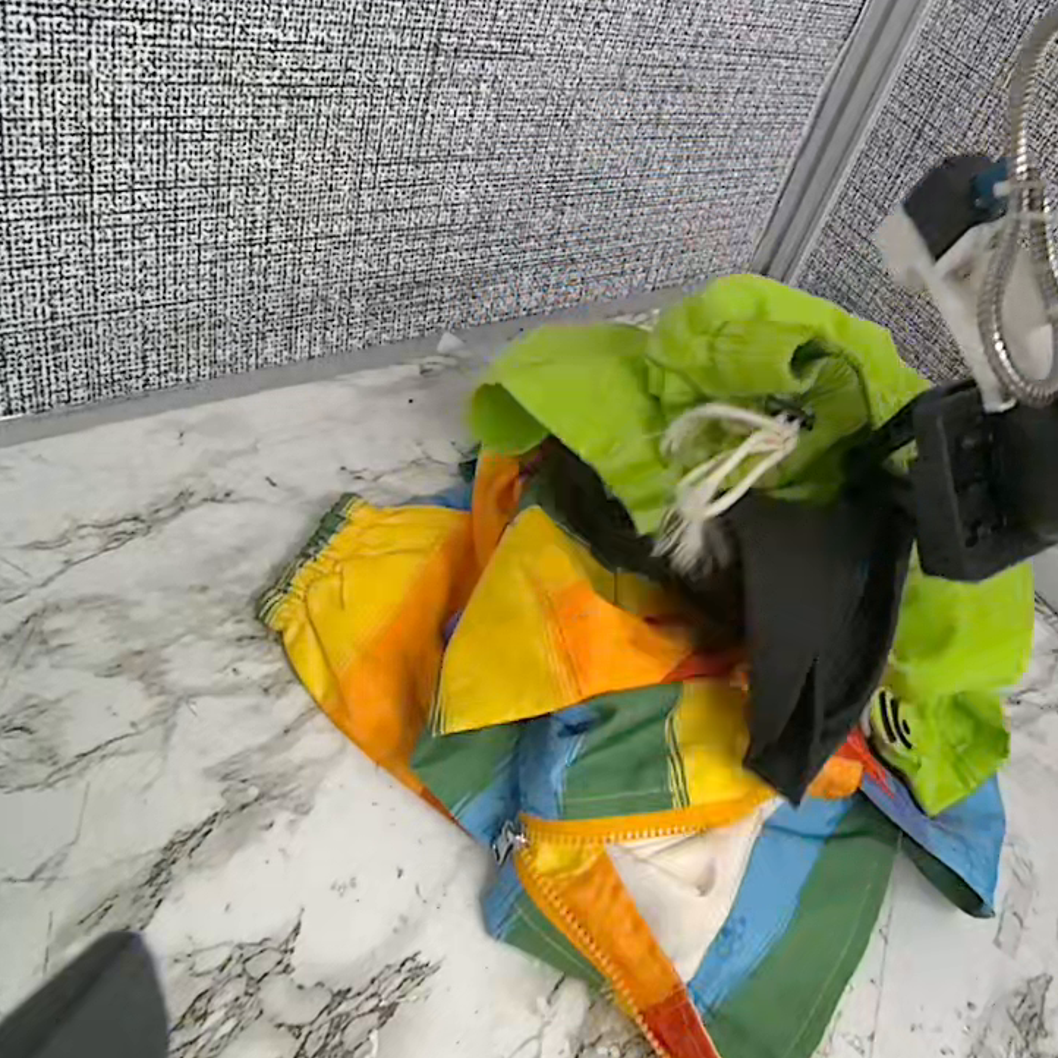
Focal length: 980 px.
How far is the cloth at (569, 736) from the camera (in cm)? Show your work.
True span ≈ 31.8 cm
Edges: (313, 535), (856, 962)
Span in pixels = √((856 - 313)² + (962 - 535)²) = 691 px
Distance from the camera = focal length × true span / span in pixels = 980 × 31.8 / 691 = 45.1 cm
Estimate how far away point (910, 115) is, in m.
0.82
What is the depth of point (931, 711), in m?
0.49
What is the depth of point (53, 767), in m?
0.40
